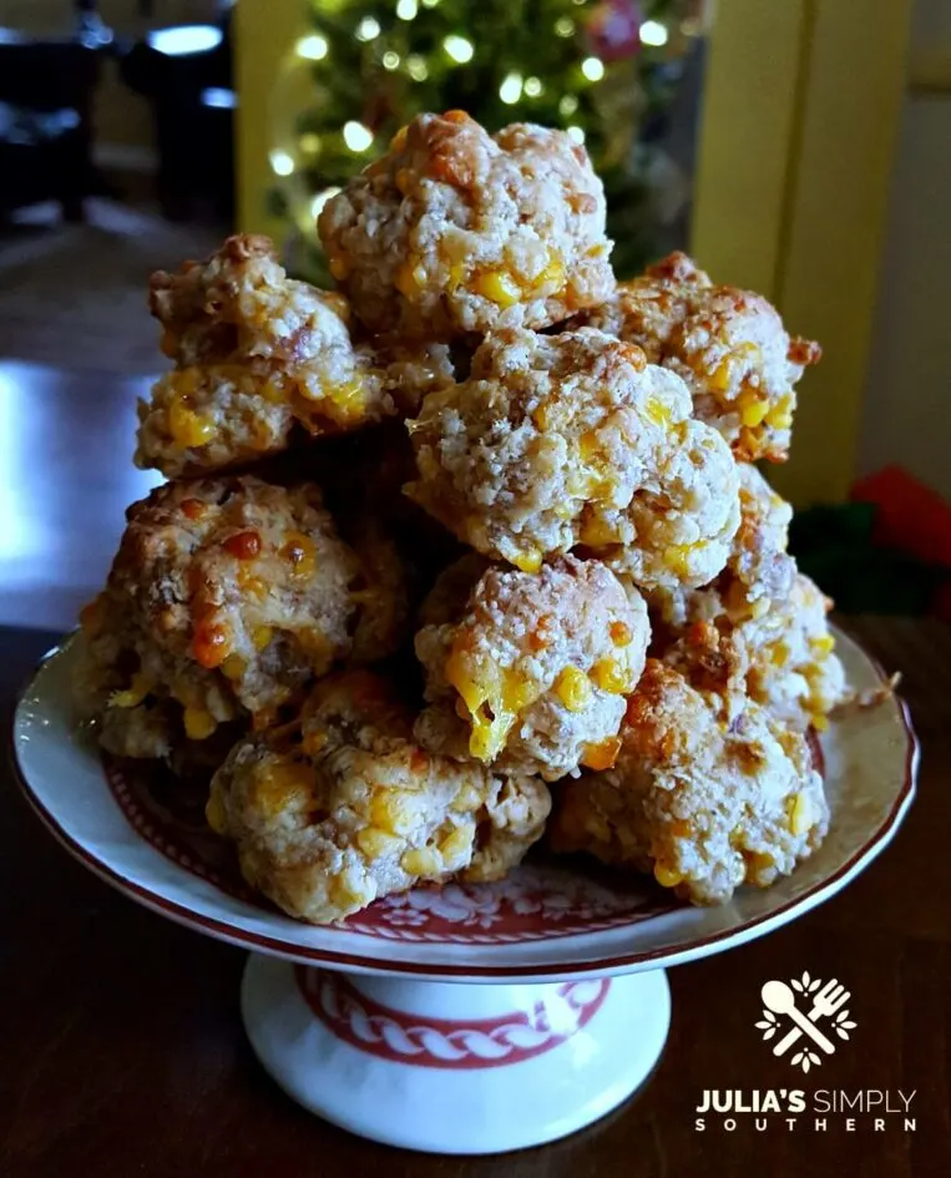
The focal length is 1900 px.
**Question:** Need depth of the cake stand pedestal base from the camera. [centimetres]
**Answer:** 39.7 centimeters.

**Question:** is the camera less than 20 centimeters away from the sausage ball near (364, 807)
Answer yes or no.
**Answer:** No.

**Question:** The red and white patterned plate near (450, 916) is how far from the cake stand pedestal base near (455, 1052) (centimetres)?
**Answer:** 4.6 centimeters.

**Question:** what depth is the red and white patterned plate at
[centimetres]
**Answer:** 36.6 centimeters.

